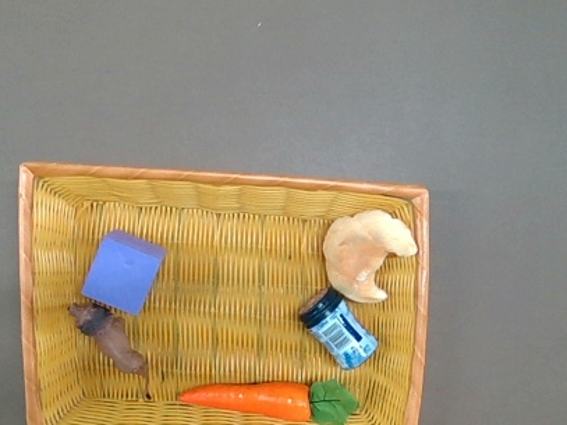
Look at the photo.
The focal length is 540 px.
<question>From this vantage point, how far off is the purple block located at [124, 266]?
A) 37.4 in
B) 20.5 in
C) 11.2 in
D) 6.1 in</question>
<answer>B) 20.5 in</answer>
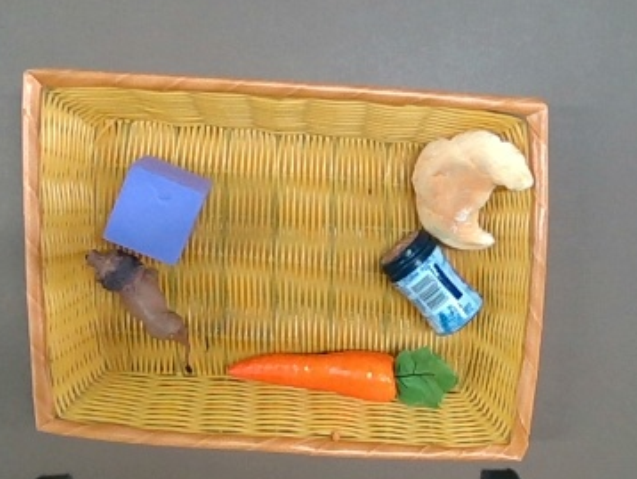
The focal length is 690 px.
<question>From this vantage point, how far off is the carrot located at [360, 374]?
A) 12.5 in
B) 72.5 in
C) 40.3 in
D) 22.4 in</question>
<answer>D) 22.4 in</answer>
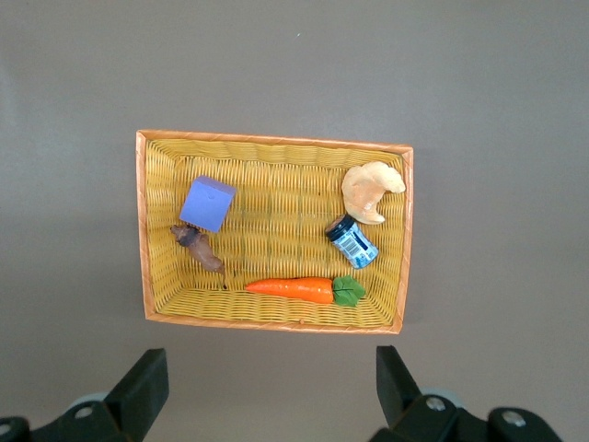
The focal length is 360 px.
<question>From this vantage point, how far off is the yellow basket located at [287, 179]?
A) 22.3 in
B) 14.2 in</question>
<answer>A) 22.3 in</answer>
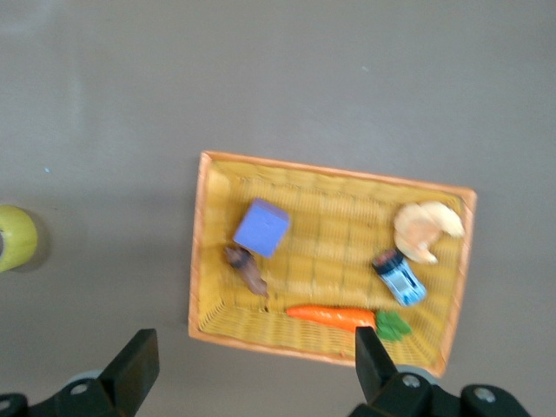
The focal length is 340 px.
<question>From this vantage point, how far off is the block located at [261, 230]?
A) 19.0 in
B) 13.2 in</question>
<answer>A) 19.0 in</answer>
